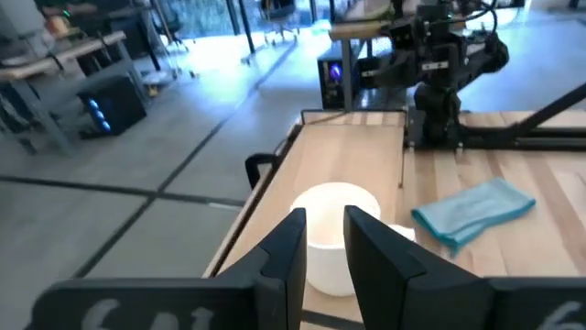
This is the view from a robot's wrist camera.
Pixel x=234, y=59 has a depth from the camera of 4.7 metres.
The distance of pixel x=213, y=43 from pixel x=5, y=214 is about 4.0 metres.
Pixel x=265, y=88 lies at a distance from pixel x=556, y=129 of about 3.2 metres.
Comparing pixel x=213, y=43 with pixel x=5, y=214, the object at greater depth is pixel x=213, y=43.
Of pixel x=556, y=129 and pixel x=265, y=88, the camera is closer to pixel x=556, y=129.
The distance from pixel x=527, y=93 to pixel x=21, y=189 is 4.5 metres.
